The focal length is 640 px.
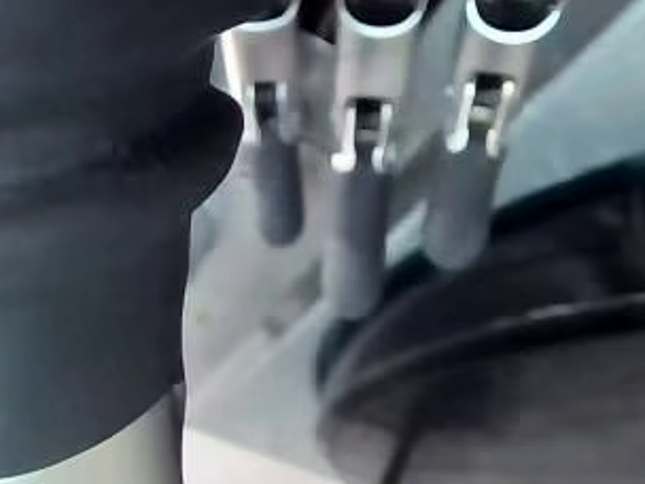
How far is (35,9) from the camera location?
0.142 ft

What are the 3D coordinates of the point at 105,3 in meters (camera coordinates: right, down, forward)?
(-0.015, -0.017, 0.045)

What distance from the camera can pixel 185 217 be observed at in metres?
0.063

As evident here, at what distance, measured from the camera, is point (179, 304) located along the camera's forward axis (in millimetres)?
83

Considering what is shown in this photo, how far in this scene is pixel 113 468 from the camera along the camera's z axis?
3.60 inches

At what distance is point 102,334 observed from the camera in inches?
2.86

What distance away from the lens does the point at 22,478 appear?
0.087 m

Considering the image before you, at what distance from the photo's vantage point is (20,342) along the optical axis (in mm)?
69

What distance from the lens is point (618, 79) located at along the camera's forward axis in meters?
0.109

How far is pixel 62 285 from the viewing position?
62 mm

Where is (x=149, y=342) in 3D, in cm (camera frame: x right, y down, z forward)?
(-2.0, 1.1, 7.9)
